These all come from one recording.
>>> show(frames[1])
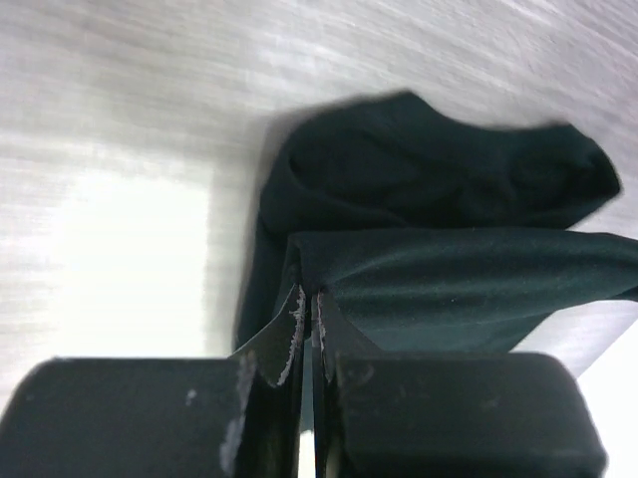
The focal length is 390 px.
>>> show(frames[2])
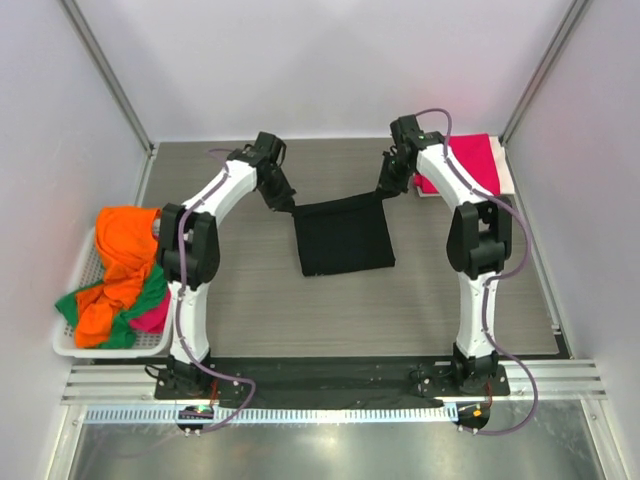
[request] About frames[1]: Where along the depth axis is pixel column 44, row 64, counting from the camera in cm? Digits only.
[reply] 13.4
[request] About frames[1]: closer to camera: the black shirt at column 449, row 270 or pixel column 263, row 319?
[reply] black shirt at column 449, row 270
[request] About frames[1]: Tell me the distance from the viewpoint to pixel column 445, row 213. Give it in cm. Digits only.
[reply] 23.3
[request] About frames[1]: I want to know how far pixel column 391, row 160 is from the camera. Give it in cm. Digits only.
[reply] 20.8
